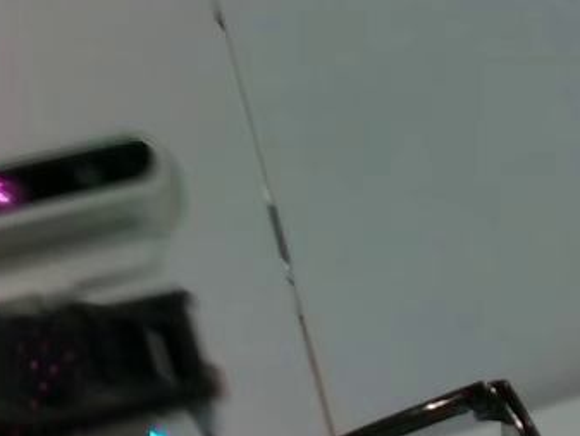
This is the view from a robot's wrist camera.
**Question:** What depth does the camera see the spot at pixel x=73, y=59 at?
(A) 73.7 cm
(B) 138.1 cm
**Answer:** A

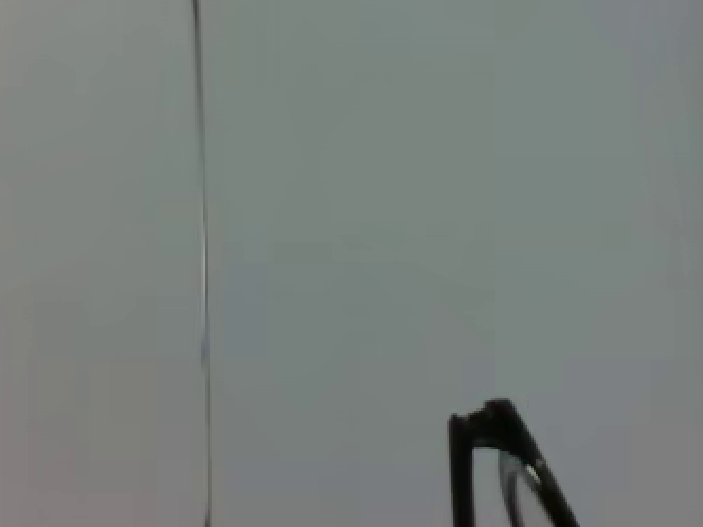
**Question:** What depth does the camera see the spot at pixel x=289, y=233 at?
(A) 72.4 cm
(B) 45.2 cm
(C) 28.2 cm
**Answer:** A

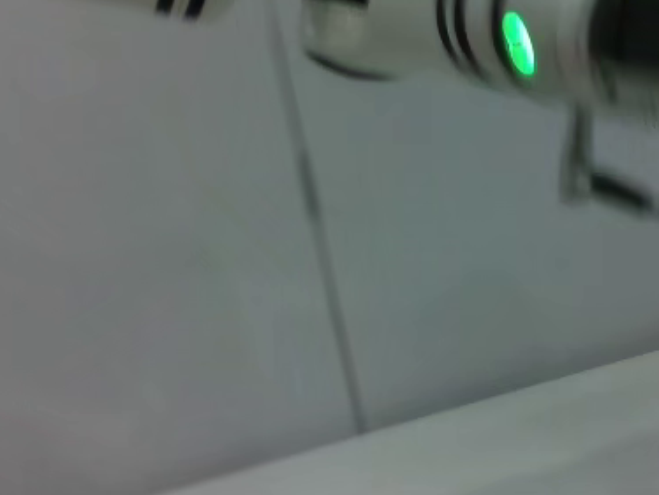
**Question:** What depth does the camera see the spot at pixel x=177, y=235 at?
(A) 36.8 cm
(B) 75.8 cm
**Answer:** B

